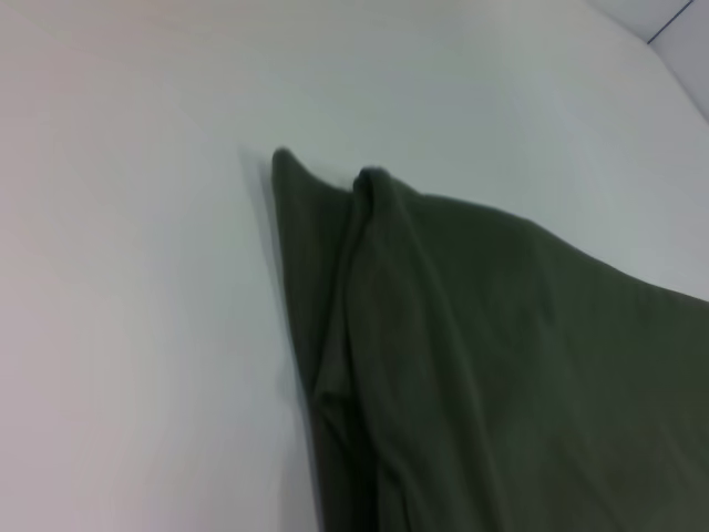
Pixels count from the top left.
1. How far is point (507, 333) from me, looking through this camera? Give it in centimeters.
33.7
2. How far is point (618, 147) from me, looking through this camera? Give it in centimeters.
73.6
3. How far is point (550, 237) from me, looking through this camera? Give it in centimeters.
42.0
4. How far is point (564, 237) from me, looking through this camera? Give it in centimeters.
51.4
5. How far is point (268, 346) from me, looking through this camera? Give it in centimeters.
27.9
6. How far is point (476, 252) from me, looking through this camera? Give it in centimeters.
35.8
